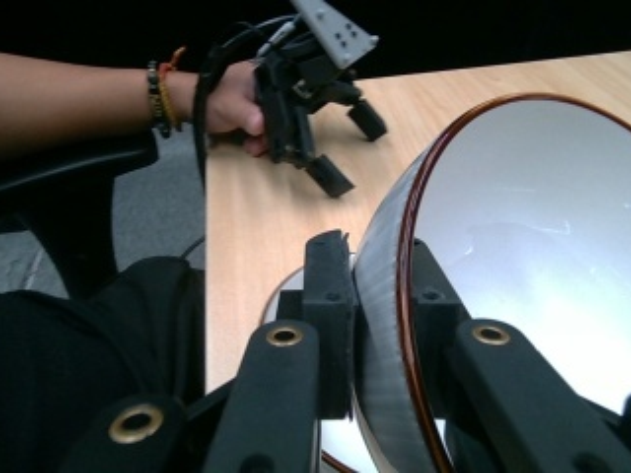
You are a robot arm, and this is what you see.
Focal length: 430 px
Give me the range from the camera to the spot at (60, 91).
That's 374 millimetres.
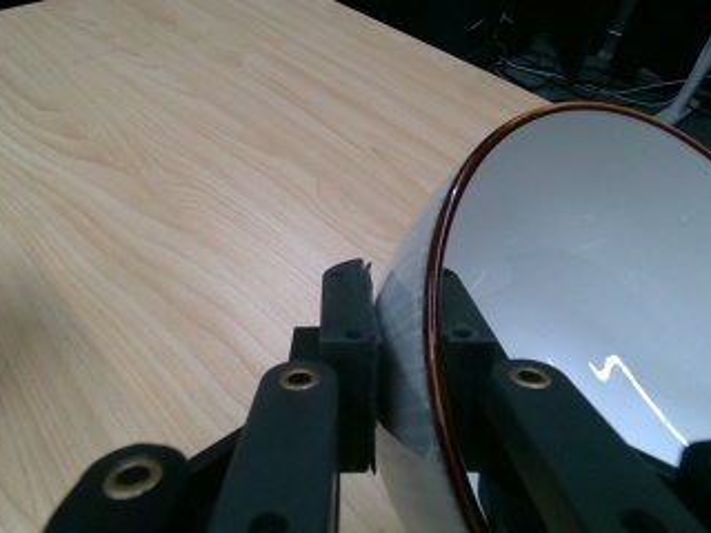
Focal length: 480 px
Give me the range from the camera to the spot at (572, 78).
That's 1707 millimetres.
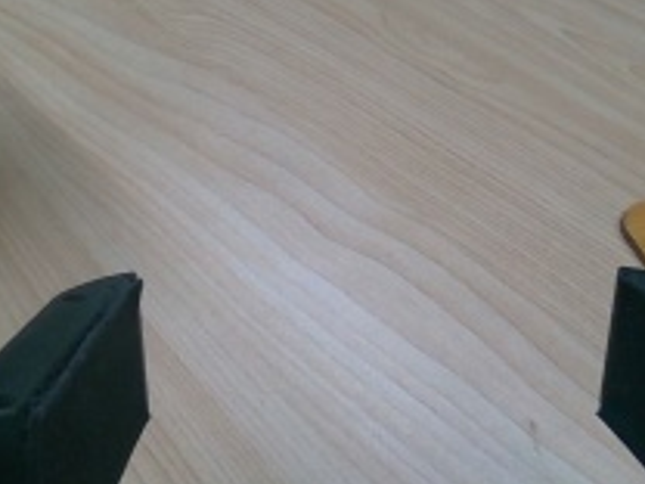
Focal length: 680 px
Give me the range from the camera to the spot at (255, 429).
That's 194 millimetres.
